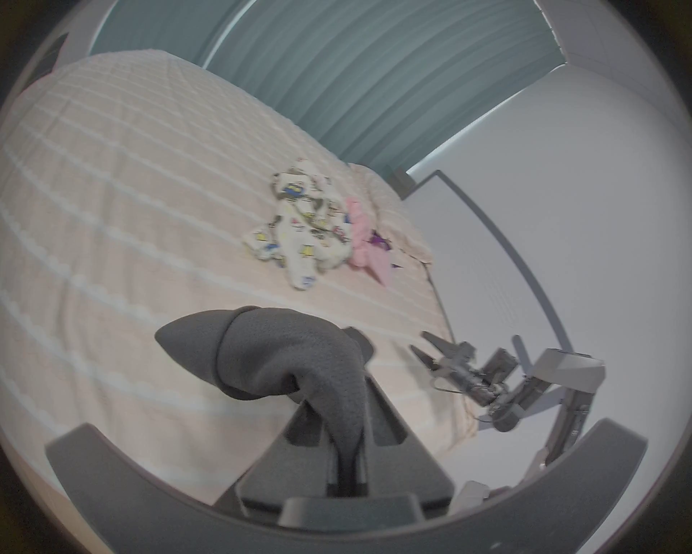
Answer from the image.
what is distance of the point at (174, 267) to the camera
Its depth is about 183 millimeters.
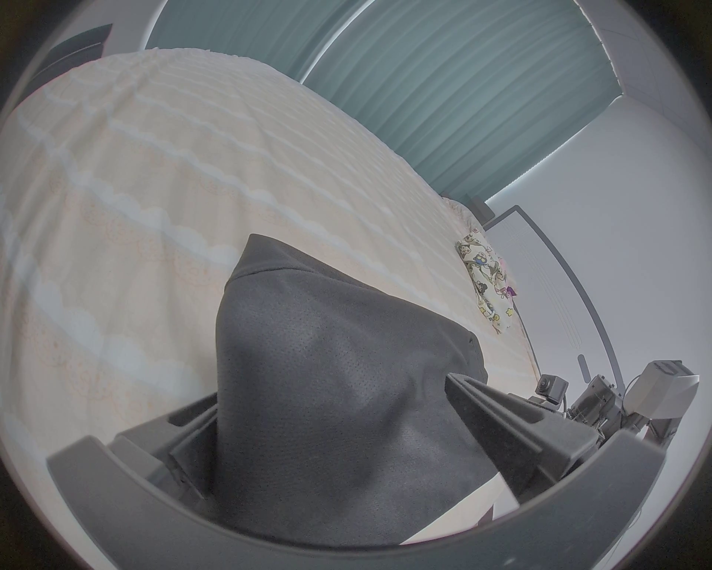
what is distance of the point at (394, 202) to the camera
Its depth is about 391 millimeters.
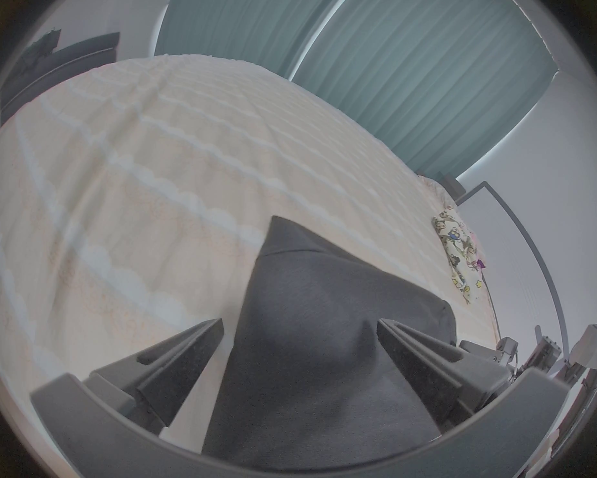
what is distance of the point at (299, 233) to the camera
Its depth is about 130 millimeters.
